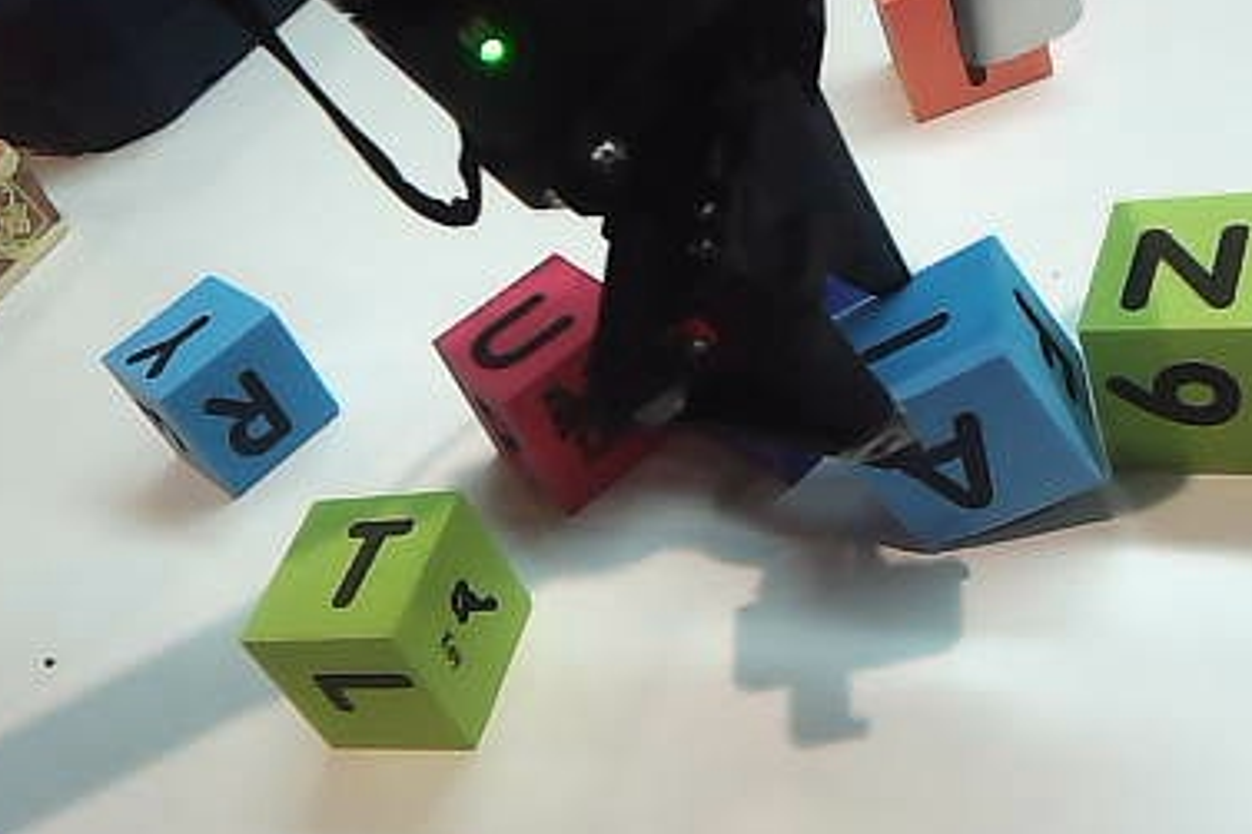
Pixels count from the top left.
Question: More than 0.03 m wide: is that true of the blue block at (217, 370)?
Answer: Yes.

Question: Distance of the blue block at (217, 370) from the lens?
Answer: Maybe 20.5 in.

